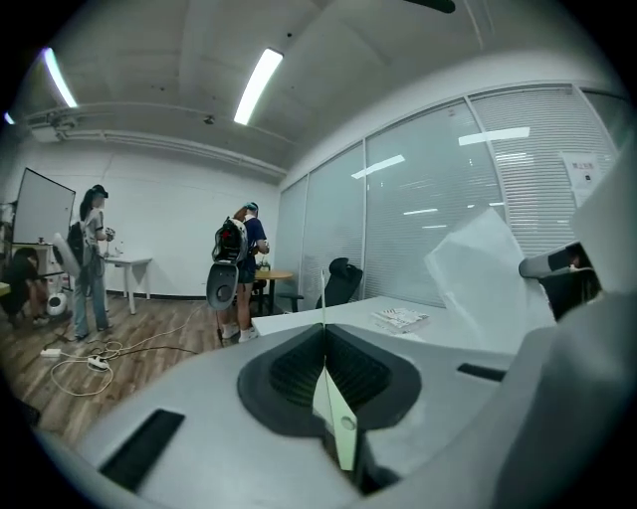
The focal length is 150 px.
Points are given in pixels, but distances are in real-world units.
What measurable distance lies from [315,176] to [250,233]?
4.329ft

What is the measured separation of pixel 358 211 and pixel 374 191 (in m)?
0.246

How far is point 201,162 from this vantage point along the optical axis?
2.206 m

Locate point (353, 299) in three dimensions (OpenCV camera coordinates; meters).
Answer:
(0.318, 0.460, 1.381)

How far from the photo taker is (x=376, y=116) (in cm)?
127.6

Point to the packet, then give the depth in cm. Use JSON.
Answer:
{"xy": [398, 319], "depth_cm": 56.4}

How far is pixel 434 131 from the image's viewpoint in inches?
33.08

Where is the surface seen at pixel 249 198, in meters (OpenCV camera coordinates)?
(-1.450, -1.092, 2.798)

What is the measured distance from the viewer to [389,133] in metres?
1.172

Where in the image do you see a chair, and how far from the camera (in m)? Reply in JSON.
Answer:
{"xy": [340, 281], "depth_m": 1.307}

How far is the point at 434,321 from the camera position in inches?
23.52

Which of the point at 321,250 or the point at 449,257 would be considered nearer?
the point at 449,257

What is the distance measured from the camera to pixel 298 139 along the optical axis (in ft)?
8.663

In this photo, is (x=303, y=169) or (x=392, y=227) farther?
(x=303, y=169)

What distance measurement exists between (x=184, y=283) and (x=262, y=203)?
7.152 ft

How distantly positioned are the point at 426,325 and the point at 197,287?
10.711 ft

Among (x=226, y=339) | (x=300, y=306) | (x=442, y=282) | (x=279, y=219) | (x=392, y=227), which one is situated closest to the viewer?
(x=442, y=282)

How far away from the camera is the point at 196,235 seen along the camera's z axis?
2.269 meters

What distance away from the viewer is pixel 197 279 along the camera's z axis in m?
2.285
